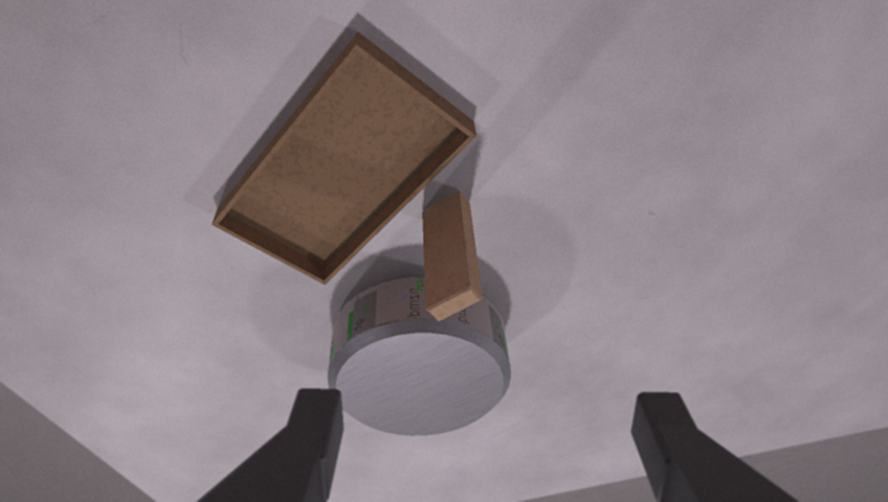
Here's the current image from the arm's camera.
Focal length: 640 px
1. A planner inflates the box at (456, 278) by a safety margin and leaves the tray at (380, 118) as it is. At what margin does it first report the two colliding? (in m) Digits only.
0.012
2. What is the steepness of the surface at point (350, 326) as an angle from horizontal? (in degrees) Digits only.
90
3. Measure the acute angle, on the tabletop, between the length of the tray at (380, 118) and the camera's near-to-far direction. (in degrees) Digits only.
45
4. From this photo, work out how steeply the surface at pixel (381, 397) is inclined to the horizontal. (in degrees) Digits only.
0
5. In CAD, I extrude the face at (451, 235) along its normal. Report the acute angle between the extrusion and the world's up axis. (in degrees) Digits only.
90
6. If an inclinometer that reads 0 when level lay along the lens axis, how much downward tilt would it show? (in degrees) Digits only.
49
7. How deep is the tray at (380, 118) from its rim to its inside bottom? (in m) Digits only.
0.009
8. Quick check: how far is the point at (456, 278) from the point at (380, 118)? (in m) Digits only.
0.066
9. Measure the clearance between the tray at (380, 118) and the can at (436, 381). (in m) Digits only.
0.018
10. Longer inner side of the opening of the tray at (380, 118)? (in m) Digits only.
0.094
